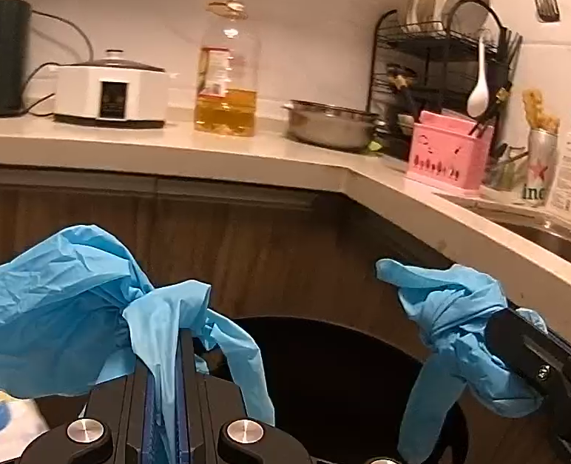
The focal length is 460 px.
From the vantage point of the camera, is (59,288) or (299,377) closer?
(59,288)

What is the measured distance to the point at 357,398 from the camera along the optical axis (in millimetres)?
386

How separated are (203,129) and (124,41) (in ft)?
1.211

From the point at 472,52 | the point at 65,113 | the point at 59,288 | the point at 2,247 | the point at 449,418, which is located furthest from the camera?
the point at 472,52

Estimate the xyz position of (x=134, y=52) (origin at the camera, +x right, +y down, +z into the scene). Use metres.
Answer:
(-0.399, -0.503, 1.133)

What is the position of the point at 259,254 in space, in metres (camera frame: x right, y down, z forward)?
(-0.048, 0.041, 0.838)

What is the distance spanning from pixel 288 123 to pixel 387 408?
98.1 cm

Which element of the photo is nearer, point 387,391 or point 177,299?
point 177,299

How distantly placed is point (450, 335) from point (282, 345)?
231 mm

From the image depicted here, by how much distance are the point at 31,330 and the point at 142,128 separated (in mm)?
892

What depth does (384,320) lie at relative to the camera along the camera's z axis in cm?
70.2

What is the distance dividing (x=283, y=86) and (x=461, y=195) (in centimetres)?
72.5

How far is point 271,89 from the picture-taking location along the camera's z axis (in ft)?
4.267

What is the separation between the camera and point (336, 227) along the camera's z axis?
0.872 m

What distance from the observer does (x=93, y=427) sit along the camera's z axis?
7.2cm

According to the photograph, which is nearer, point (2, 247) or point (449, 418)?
point (449, 418)

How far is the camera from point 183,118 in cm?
121.7

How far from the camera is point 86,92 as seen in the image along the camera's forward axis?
849 millimetres

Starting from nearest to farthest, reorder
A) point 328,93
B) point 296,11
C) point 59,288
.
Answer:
point 59,288 < point 296,11 < point 328,93

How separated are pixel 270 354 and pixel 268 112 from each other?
3.368 ft

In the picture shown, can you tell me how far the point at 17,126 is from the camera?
28.50 inches

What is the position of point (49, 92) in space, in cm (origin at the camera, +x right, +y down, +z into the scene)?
(-60.6, -37.6, 103.2)

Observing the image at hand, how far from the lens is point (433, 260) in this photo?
0.591 meters
